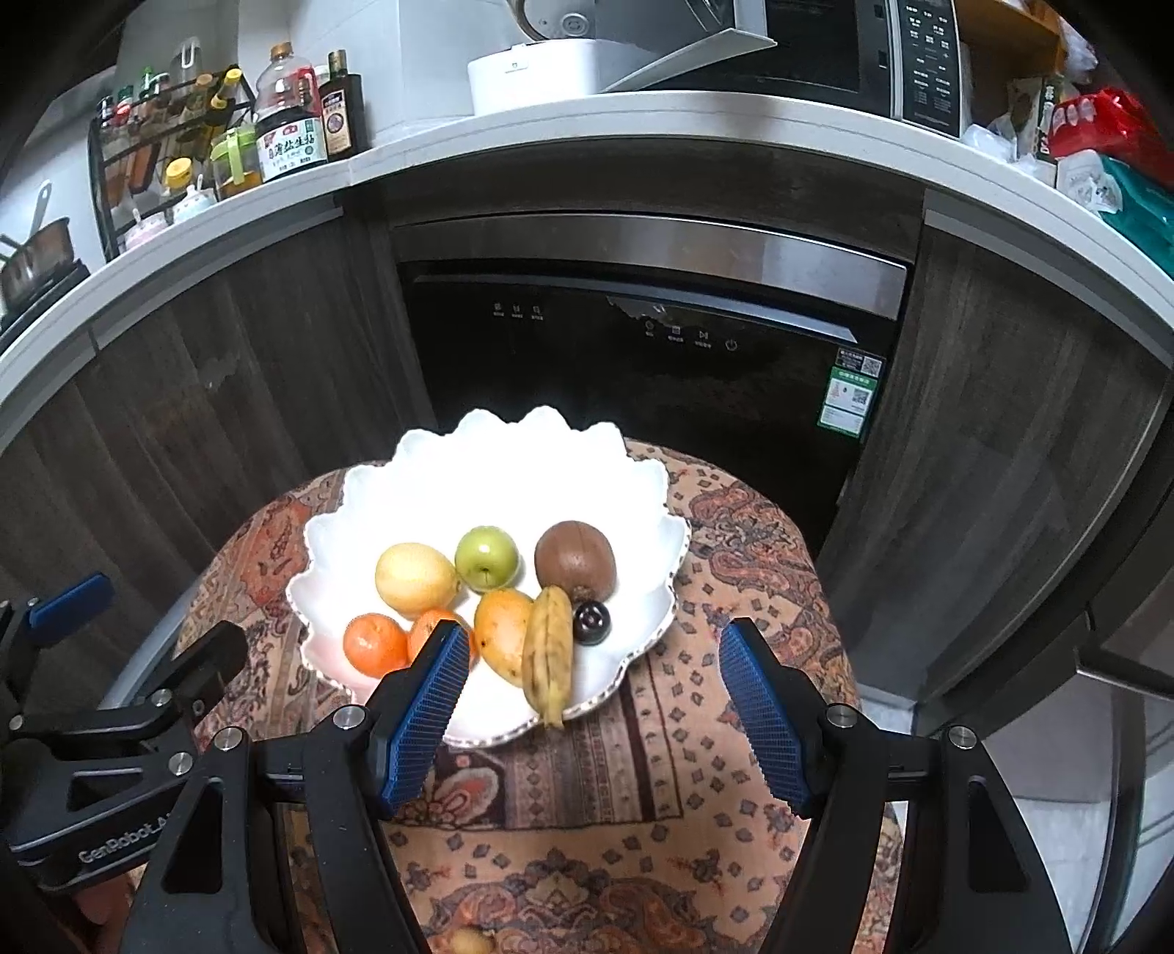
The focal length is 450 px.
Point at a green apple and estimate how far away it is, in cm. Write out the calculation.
Position in the image: (486, 557)
Edges: (454, 567), (518, 550)
Size in the image = √((518 - 454)² + (567 - 550)²) = 66 px
True size ≈ 4.8 cm
Distance = focal length · true size / size in the image = 450 · 4.8 / 66 = 32.7 cm
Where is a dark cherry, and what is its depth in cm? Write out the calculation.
Position in the image: (590, 621)
Edges: (592, 601), (592, 646)
Size in the image = 646 - 601 = 45 px
True size ≈ 3.0 cm
Distance = focal length · true size / size in the image = 450 · 3.0 / 45 = 30.0 cm
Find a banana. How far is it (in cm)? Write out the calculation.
Position in the image: (550, 652)
Edges: (522, 655), (573, 657)
Size in the image = √((573 - 522)² + (657 - 655)²) = 51 px
True size ≈ 2.7 cm
Distance = focal length · true size / size in the image = 450 · 2.7 / 51 = 23.8 cm
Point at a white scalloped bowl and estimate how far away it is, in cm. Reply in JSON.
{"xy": [514, 456], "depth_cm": 39.3}
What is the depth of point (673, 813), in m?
0.217
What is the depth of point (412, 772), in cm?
7.1
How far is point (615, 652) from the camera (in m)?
0.276
